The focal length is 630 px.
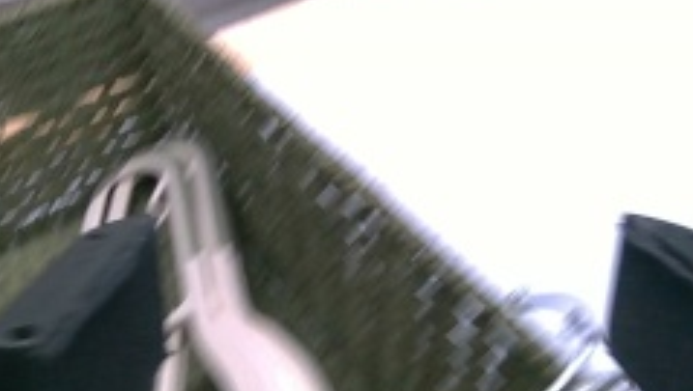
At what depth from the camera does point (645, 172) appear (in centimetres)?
36.3

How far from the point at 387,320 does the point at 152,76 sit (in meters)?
0.19

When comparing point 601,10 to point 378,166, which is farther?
point 601,10

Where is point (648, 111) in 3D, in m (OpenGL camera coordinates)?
(0.189, 0.053, -0.404)

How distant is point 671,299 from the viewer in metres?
0.08

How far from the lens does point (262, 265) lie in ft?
1.01

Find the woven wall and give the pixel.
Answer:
(360, 262)

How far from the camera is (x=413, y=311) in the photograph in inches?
7.88

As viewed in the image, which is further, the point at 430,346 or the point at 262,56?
the point at 262,56

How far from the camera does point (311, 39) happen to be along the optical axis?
51.5 cm

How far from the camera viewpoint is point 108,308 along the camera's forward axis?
0.246ft

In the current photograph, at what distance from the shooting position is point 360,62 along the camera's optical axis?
1.493 ft

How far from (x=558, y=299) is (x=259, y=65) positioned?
294 millimetres

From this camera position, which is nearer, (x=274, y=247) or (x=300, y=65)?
(x=274, y=247)

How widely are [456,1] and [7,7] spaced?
4.961ft

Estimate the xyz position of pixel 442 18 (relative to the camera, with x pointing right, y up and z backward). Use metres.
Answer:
(0.073, 0.137, -0.495)

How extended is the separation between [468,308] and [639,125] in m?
0.28

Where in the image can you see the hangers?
(250,377)

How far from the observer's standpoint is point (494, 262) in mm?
318
